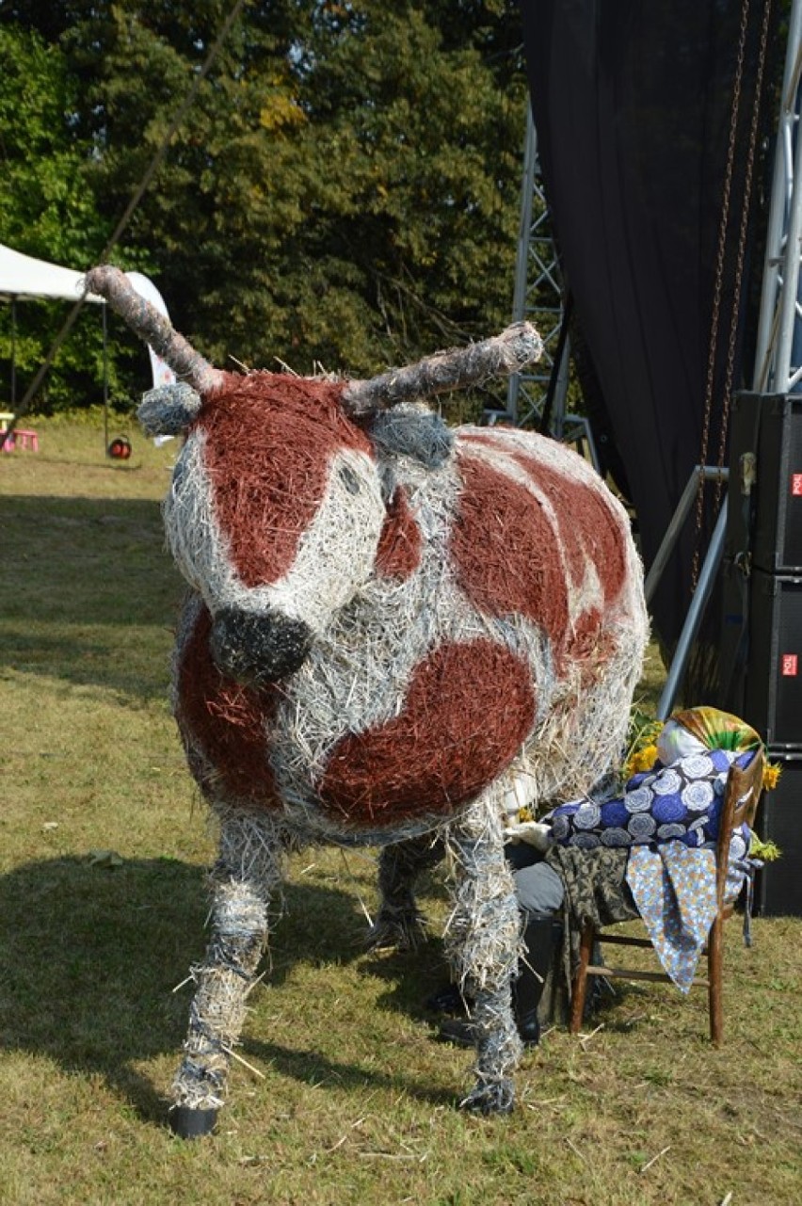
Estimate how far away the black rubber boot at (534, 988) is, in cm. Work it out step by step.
Edges: (548, 916), (525, 1045)
True size ~ 38.0 cm
Apparent size = sqrt((548 - 525)**2 + (1045 - 916)**2) = 131 px
Focal length ~ 1380 px
Depth = focal length * true size / apparent size = 1380 * 38.0 / 131 = 400.3 cm
